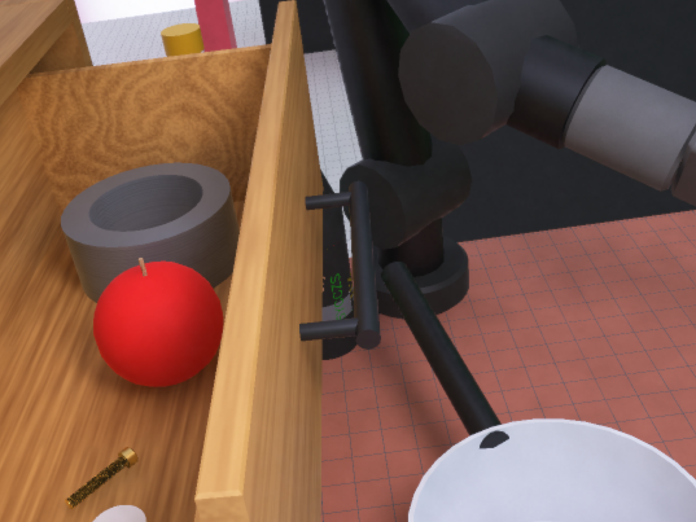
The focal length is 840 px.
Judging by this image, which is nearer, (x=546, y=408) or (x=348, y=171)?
(x=546, y=408)

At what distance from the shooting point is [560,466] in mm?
550

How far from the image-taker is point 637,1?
1.59 m

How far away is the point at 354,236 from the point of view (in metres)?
0.43

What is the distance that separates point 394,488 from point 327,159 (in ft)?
7.85

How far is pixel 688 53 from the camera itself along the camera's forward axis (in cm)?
165.1

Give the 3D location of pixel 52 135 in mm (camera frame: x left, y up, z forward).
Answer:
(215, 92, 605)

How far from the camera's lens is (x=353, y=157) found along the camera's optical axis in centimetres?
294.7

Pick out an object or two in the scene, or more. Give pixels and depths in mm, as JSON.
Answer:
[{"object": "bolt", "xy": [103, 477], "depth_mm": 401}]

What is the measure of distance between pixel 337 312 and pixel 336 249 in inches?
2.47

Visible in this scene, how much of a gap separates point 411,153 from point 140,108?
24.4 centimetres

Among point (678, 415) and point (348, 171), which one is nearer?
point (678, 415)

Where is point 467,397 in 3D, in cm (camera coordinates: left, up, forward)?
(-7.8, -8.9, 55.2)

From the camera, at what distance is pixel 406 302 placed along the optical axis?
62.0cm

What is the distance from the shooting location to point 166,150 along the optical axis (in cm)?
61.4

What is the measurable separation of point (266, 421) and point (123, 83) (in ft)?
1.31

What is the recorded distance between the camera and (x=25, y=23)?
525mm
